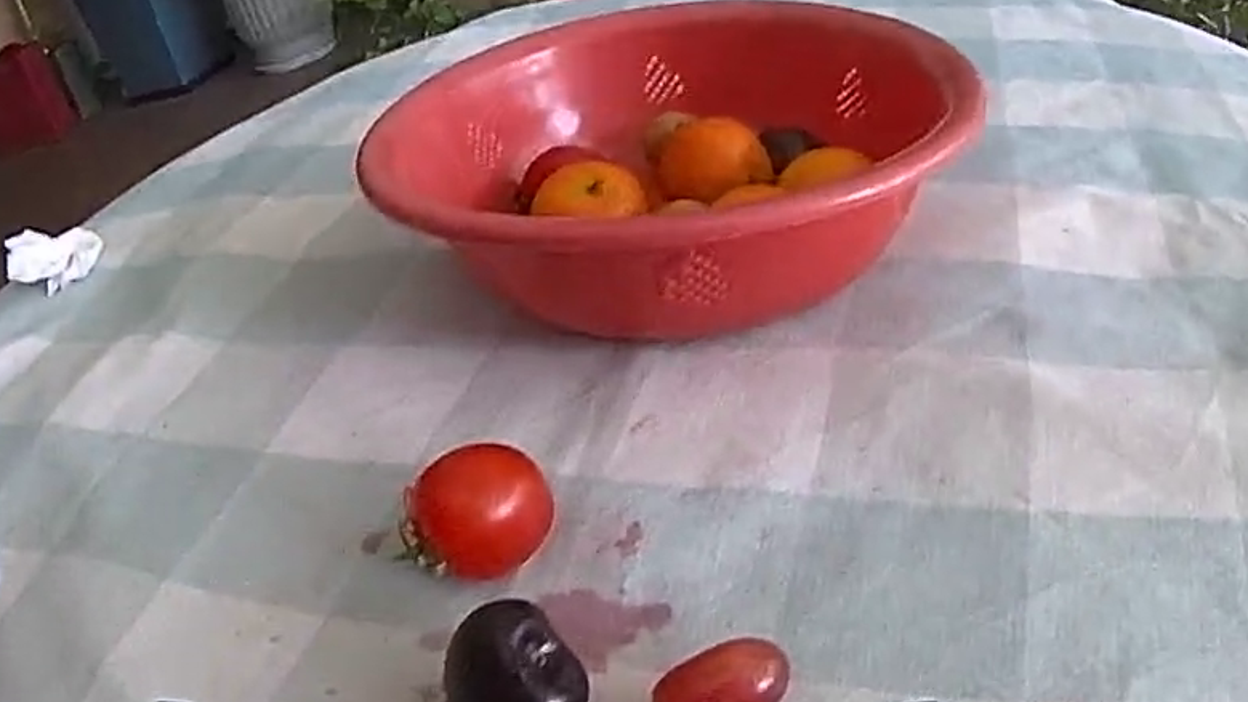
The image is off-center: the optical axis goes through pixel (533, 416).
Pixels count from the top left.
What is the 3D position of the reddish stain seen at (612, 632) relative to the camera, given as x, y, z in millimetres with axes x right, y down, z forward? 16, 39, 214
